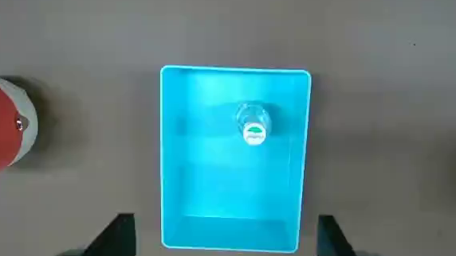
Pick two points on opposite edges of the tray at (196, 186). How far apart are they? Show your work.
True span: about 34.2 cm
Opposite edges: (230, 249), (236, 67)
Apparent span = sqrt((236 - 230)^2 + (249 - 67)^2) = 182 px
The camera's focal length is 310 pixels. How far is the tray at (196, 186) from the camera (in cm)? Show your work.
Depth = focal length * true span / apparent span = 310 * 34.2 / 182 = 58.3 cm
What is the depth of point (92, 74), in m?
0.596
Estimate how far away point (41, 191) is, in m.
0.639
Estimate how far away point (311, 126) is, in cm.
61.0
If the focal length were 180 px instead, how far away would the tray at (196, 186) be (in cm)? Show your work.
Depth = focal length * true span / apparent span = 180 * 34.2 / 182 = 33.8 cm
